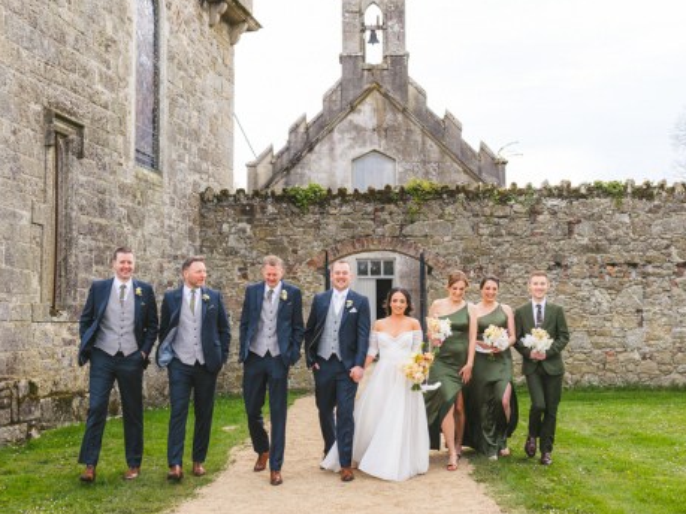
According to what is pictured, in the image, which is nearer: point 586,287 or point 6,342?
point 6,342

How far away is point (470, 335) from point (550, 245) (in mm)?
6294

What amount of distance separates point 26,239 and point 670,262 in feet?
31.1

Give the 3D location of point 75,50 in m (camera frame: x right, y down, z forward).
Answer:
(-3.27, -2.53, 11.05)

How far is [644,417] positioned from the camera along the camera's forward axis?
1106 cm

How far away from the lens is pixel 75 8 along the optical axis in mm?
11054

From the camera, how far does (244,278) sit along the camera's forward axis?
14.9 m

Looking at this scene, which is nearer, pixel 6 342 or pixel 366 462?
pixel 366 462

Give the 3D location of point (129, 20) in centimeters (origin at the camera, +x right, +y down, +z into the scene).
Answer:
(-296, -328, 1255)

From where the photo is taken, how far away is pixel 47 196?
1038cm

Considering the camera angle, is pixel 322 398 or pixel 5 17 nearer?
pixel 322 398

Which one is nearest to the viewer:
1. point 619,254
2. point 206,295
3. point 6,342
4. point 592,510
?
point 592,510

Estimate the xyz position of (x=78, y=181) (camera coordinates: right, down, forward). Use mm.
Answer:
(-3253, -928, 11092)

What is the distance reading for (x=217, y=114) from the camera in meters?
15.7

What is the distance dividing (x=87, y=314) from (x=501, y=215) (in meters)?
8.38

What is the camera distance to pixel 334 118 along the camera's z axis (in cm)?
2558

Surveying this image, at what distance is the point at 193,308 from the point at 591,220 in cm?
841

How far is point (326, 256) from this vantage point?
14.7 meters

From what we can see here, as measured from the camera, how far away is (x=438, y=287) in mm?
14441

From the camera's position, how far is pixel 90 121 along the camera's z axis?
449 inches

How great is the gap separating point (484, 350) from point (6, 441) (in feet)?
15.7

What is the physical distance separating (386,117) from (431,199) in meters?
11.0

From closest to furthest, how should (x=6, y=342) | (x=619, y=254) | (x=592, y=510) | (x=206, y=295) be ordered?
(x=592, y=510), (x=206, y=295), (x=6, y=342), (x=619, y=254)
